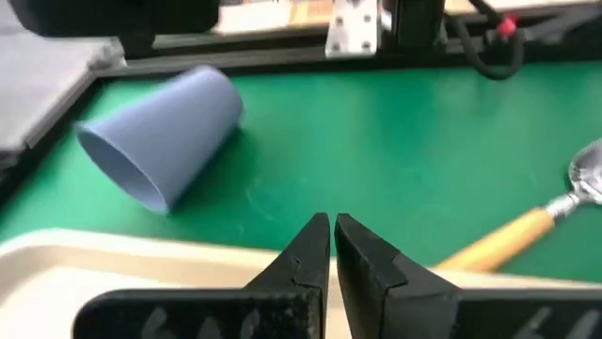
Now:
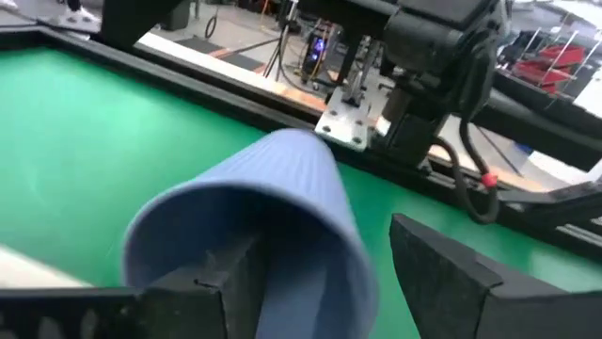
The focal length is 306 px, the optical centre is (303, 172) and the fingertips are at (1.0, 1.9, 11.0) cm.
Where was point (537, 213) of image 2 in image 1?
[581, 34]
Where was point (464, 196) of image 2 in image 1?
[478, 61]
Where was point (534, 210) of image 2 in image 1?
[575, 33]
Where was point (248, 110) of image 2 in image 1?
[261, 64]
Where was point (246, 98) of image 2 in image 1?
[256, 49]
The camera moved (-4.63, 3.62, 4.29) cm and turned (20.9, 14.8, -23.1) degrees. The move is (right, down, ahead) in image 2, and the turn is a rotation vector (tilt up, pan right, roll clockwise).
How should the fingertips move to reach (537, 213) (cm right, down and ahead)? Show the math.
Same point in image 1: (581, 34)
Lens distortion: small
Without the rotation = (581, 34) rotated by (-20.9, -14.8, 23.1) degrees = (462, 244)
Parallax in x = 462 - 537 = -75 px
Pixels from centre = 462 - 303 = 159 px
Depth = (focal length * move right - pixels from centre * move ahead) / parallax = (306 * (-4.63) - 159 * 4.29) / (-75) = (-1416.78 - 682.11) / (-75) = -2098.89 / (-75) = 28.0 cm
Right of the camera ≈ 21.7 cm
Down from the camera ≈ 3.8 cm
From the fingertips = (right, down, depth) - fingertips = (21.7, 3.8, 28.0) - (1.0, 1.9, 11.0) = (20.7, 1.9, 17.0) cm
If I closed now, would that point be between the fingertips? no
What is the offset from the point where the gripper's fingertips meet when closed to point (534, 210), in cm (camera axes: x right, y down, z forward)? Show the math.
Same point in image 1: (575, 33)
Lens distortion: small
Without the rotation = (575, 33) rotated by (-20.9, -14.8, 23.1) degrees = (458, 242)
Parallax in x = 458 - 534 = -76 px
Pixels from centre = 458 - 303 = 155 px
Depth = (focal length * move right - pixels from centre * move ahead) / parallax = (306 * (-4.63) - 155 * 4.29) / (-76) = (-1416.78 - 664.95) / (-76) = -2081.73 / (-76) = 27.4 cm
Right of the camera ≈ 21.0 cm
Down from the camera ≈ 3.5 cm
From the fingertips = (right, down, depth) - fingertips = (21.0, 3.5, 27.4) - (1.0, 1.9, 11.0) = (20.0, 1.6, 16.4) cm
If I closed now, would that point be between the fingertips? no
